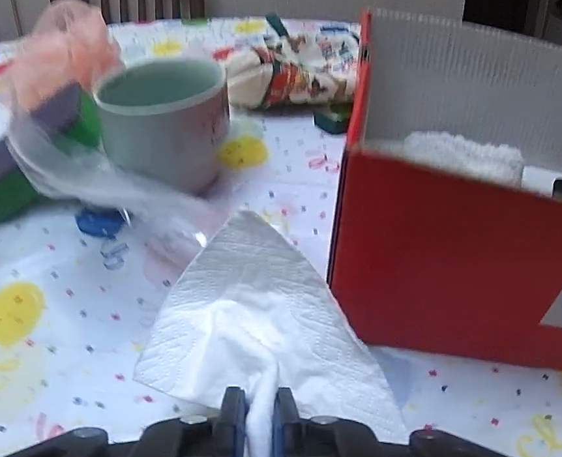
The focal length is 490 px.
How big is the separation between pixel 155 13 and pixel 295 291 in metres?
1.195

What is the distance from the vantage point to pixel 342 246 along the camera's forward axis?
0.615ft

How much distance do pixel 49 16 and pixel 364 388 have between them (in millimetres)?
395

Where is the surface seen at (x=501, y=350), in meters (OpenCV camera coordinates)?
(0.104, 0.054, 0.206)

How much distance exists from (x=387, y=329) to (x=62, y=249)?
0.193m

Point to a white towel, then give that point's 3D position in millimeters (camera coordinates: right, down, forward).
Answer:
(465, 154), at (127, -53, 317)

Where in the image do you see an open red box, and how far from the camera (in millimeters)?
[531,271], 169 millimeters

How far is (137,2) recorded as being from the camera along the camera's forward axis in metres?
1.143

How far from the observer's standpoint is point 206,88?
0.311m

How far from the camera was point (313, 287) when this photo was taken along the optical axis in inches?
6.61

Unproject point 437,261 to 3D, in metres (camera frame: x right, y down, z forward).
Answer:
(0.059, 0.011, 0.178)

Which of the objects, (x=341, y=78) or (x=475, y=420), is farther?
(x=341, y=78)

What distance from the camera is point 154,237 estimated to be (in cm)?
28.1

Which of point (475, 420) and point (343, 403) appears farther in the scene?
point (475, 420)

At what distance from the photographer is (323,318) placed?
0.164m

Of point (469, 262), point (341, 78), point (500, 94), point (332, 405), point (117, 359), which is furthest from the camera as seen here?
point (341, 78)

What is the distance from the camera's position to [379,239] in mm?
179

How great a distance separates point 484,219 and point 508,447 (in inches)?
4.11

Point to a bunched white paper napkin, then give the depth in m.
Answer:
[263,310], 0.168 m

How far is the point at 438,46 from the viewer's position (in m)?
0.313
